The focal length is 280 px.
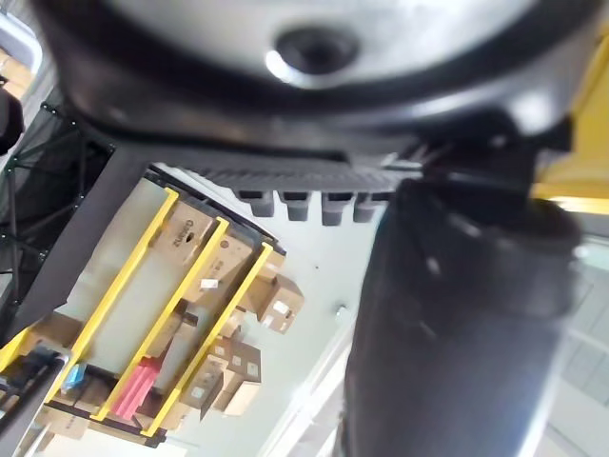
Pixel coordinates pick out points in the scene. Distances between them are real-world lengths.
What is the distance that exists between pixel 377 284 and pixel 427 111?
0.113 ft

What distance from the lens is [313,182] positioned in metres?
0.071

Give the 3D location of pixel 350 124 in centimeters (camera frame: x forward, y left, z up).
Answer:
(4.9, -0.6, 2.1)

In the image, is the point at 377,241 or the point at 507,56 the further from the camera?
the point at 377,241

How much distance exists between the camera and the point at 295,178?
0.068 meters

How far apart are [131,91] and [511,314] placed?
0.239 ft

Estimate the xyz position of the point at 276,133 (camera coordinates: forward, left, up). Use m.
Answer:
(0.051, 0.007, 0.020)

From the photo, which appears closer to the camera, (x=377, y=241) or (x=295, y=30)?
(x=295, y=30)

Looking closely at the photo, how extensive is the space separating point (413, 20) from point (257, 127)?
0.028 metres

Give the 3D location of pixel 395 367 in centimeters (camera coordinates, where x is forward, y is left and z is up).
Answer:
(5.8, -1.6, -2.5)

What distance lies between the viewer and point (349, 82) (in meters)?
0.045

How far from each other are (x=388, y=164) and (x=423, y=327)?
1.29 inches

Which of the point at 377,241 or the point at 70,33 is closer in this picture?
the point at 70,33

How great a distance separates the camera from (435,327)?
0.174 ft

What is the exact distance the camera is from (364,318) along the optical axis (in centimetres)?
6.5

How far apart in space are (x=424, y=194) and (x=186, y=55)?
0.046 meters

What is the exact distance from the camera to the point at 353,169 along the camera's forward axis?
61 millimetres

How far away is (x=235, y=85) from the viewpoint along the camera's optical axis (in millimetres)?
46

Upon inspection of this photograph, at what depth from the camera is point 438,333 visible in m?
0.053

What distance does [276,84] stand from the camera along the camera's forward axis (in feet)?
0.151
